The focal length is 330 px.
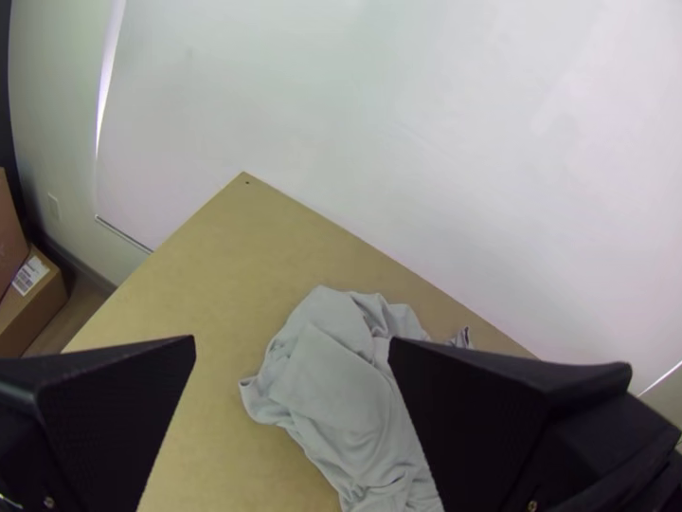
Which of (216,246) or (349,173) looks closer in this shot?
(216,246)

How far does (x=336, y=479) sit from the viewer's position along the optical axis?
30.5 centimetres

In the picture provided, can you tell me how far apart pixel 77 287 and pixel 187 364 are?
133.0 centimetres

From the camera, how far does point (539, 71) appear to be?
365 millimetres

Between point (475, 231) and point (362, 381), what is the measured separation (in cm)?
35.7

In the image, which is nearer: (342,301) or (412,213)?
(342,301)

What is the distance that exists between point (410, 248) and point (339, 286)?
0.180 metres

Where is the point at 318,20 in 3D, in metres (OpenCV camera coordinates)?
(-0.019, -0.351, 0.395)

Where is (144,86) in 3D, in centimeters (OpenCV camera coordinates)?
(-37.8, -34.6, 50.3)

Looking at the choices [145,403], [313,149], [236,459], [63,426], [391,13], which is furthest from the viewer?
[313,149]

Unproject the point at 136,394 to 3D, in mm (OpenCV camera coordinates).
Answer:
(-46, 33, 60)

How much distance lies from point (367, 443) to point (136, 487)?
1.007ft

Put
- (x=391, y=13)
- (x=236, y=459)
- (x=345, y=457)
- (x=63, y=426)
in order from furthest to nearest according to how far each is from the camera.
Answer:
(x=391, y=13)
(x=345, y=457)
(x=236, y=459)
(x=63, y=426)

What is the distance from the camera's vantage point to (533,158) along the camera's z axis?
45.0cm

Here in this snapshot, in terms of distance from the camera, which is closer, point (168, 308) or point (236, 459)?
point (236, 459)

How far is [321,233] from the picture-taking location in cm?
56.5

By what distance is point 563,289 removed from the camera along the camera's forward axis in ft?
1.876

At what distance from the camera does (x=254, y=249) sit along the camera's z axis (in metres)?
0.470

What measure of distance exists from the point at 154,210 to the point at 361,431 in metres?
0.680

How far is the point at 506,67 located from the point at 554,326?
0.555 meters

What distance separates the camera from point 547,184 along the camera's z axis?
0.467m

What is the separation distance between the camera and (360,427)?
313mm

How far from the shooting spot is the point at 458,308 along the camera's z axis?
2.045ft
